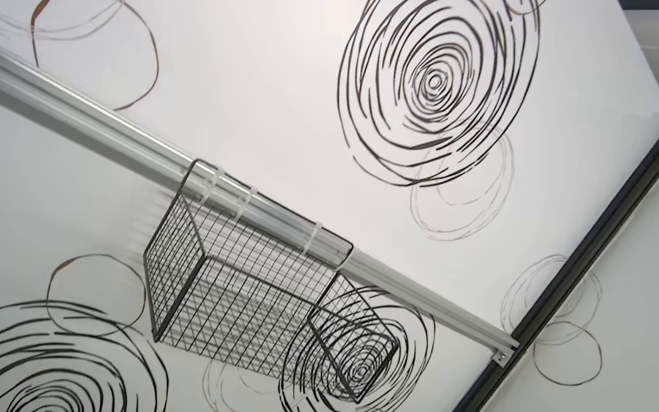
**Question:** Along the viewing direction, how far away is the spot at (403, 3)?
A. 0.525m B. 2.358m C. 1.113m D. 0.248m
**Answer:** A. 0.525m

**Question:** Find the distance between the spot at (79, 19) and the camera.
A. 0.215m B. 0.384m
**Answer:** B. 0.384m

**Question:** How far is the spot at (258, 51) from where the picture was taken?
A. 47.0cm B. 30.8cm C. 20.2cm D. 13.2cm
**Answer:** A. 47.0cm

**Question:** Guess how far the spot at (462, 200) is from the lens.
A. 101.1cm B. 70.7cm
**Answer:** B. 70.7cm

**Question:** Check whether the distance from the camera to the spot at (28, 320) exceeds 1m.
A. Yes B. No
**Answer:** B. No

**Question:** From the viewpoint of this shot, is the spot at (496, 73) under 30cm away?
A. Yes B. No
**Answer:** B. No

